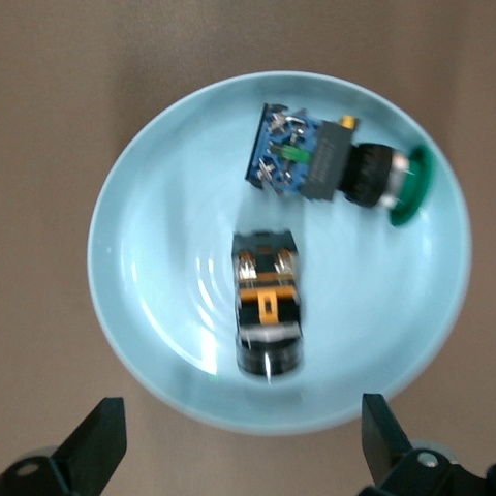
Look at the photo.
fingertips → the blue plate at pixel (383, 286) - 101 millimeters
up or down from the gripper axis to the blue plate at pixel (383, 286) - up
